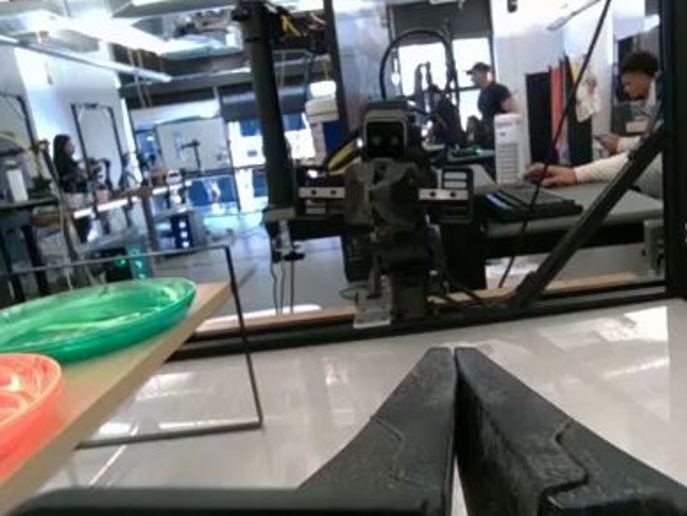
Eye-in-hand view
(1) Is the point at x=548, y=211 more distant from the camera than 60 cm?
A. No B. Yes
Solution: B
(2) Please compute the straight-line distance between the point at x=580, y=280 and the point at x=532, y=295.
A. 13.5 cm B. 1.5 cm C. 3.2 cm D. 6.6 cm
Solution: A
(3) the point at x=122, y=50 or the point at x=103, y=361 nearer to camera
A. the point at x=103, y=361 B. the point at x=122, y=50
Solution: A
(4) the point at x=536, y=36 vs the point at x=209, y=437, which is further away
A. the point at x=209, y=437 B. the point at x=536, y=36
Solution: B
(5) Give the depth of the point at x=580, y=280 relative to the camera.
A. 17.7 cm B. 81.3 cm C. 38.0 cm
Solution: B
